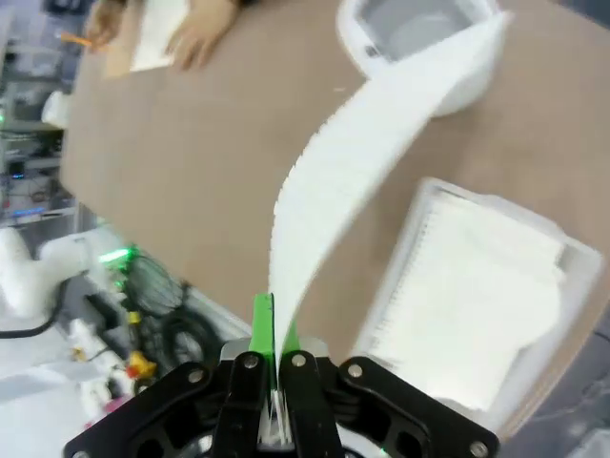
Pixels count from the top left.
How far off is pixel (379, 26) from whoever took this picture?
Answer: 33.0 centimetres
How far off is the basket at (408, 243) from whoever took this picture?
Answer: 40.0 centimetres
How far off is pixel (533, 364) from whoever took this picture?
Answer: 31.3 centimetres
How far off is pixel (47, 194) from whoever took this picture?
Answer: 253.0 centimetres
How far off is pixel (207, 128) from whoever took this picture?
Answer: 53.1 centimetres
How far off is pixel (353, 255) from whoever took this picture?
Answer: 45.6 centimetres
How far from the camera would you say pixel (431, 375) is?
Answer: 41.0 centimetres
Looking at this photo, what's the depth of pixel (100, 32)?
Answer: 49.0 centimetres
